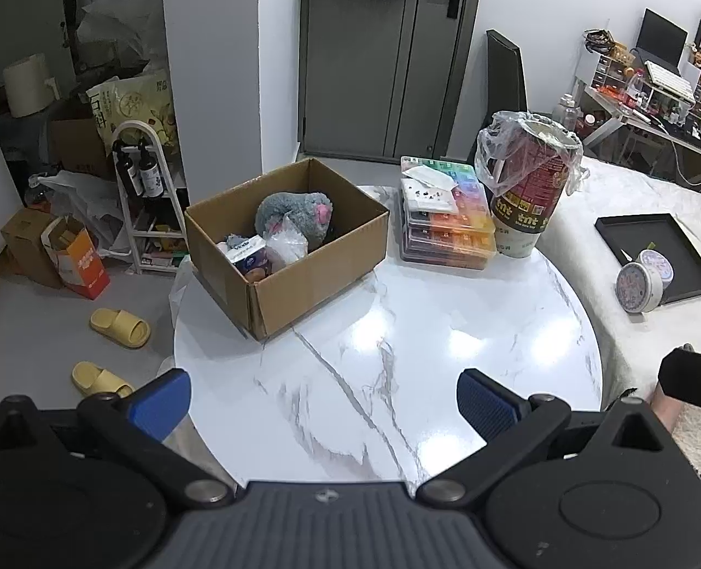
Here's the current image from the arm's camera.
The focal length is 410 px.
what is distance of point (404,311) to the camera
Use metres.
0.51 meters
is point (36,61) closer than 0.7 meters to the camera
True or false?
false
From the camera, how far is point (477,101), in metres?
1.84 meters
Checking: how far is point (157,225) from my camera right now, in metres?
1.31 meters
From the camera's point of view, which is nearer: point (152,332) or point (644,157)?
point (152,332)
